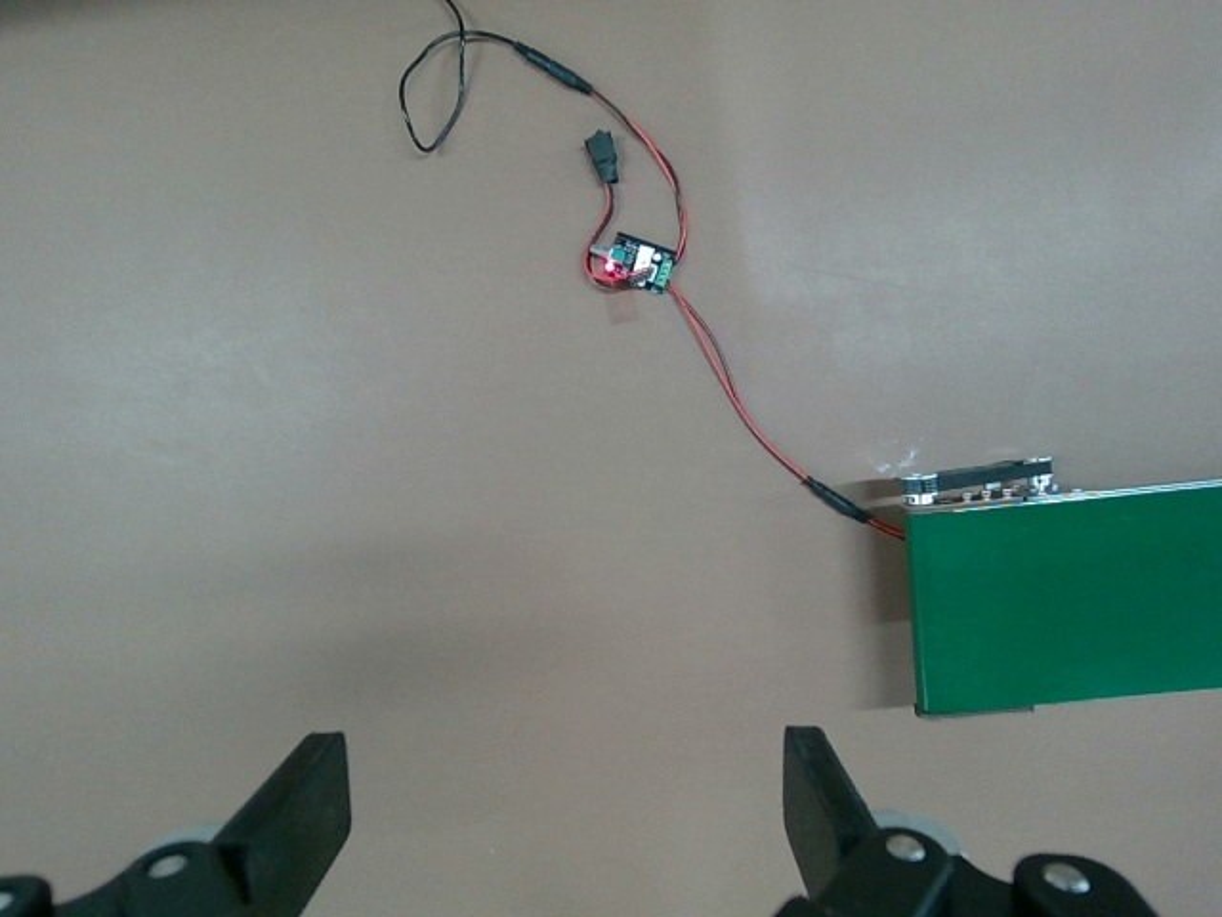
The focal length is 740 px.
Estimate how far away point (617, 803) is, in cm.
62.1
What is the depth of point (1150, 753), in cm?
60.4
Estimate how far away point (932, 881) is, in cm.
9.7
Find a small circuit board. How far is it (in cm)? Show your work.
Location: (638, 262)
Edge pixels: (607, 251), (670, 275)
Size in pixels = √((670 - 607)² + (275 - 251)²) = 67 px
Actual size ≈ 5.2 cm
Depth = focal length × actual size / size in pixels = 740 × 5.2 / 67 = 57.4 cm
